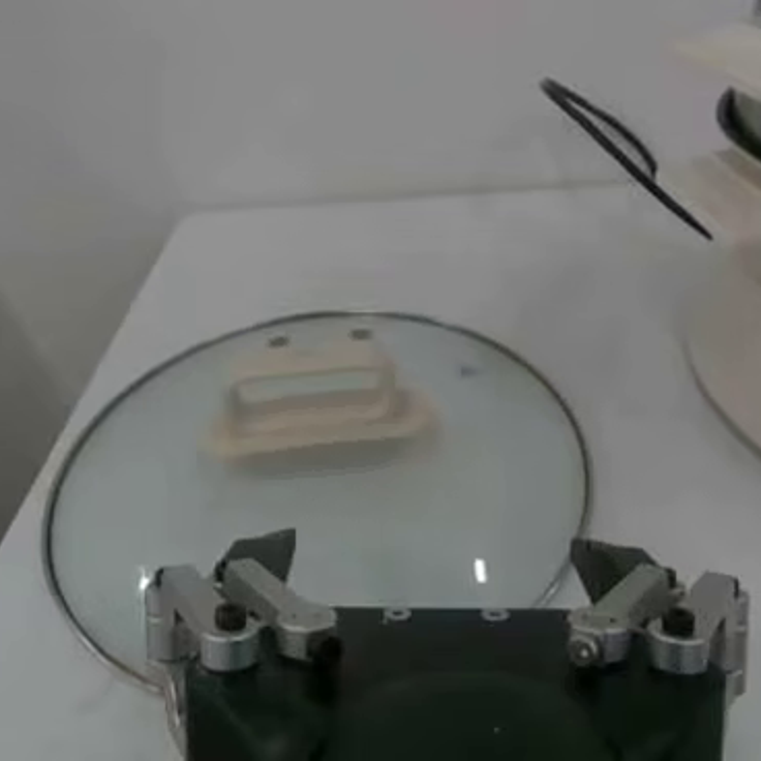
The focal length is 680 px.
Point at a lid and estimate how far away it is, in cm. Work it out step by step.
Position in the image: (375, 431)
Opposite edges: (45, 531), (577, 429)
Size in the image = sqrt((577 - 45)**2 + (531 - 429)**2) = 542 px
Physical size ~ 28.4 cm
Depth = focal length * physical size / size in the image = 680 * 28.4 / 542 = 35.6 cm
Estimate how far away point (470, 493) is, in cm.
34.8
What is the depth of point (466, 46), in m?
0.554
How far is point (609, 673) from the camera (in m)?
0.145
